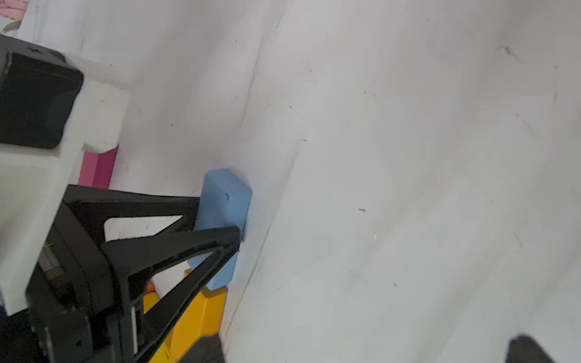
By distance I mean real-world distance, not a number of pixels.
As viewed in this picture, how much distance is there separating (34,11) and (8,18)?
0.137 meters

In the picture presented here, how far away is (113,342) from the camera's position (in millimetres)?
206

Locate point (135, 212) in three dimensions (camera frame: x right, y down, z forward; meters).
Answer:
(-0.078, 0.013, 0.252)

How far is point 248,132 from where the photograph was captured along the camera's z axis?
263 millimetres

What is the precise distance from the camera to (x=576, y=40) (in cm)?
12.5

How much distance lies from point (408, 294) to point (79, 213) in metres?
0.159

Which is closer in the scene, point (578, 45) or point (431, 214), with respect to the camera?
point (578, 45)

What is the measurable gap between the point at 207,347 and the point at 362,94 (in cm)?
12.8

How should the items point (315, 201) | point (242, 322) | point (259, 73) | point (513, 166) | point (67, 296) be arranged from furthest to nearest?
point (242, 322)
point (259, 73)
point (315, 201)
point (67, 296)
point (513, 166)

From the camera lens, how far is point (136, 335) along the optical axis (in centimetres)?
21.6

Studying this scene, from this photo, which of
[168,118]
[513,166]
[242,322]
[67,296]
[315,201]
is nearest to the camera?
[513,166]

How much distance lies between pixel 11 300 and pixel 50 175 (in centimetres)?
5.0

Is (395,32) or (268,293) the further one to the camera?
(268,293)

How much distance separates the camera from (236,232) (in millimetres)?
259

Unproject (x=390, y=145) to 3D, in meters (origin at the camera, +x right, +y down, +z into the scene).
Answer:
(0.045, -0.015, 0.186)

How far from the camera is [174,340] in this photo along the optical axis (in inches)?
12.52

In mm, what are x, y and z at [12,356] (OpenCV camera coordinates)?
(-104, 61, 199)

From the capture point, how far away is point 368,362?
21.1 cm

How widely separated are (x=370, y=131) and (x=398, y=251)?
0.050 metres

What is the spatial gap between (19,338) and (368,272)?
5.53 inches

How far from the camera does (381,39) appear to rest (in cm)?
18.4

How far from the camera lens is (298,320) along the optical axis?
0.245 metres

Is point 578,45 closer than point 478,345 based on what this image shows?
Yes
